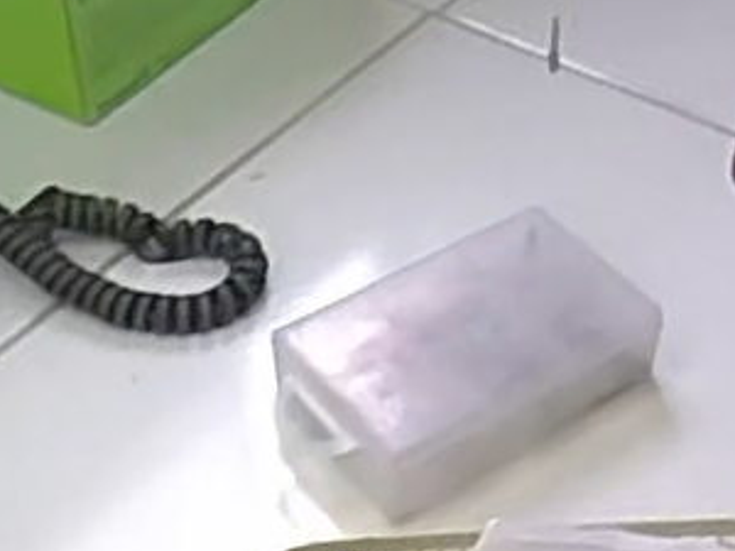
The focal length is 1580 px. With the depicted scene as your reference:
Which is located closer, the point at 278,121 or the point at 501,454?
the point at 501,454

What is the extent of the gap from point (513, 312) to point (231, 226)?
0.400ft

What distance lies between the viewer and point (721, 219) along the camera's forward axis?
2.023 feet

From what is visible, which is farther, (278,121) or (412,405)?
(278,121)

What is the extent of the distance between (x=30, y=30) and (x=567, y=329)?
0.250m

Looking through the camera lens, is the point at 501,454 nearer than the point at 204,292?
Yes

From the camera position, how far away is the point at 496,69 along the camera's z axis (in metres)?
0.690

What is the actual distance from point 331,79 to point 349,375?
8.15 inches

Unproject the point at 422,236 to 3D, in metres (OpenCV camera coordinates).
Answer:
(0.022, -0.015, 0.615)

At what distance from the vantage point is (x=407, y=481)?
0.496m

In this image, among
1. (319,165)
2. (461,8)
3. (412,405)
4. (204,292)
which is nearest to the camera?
(412,405)

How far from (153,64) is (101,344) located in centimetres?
15.6

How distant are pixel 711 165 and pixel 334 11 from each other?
0.190 m

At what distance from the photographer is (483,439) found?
506mm

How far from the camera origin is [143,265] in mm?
596

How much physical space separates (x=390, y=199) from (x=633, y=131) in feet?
0.363

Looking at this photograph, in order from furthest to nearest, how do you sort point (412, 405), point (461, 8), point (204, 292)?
1. point (461, 8)
2. point (204, 292)
3. point (412, 405)

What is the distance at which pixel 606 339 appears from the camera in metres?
0.528

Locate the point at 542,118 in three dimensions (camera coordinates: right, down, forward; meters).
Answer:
(0.075, -0.067, 0.666)

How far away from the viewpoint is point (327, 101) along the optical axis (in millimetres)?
672

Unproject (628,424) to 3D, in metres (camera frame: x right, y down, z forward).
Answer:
(0.090, 0.052, 0.541)

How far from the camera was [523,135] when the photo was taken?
2.165ft

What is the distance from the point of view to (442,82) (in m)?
0.683
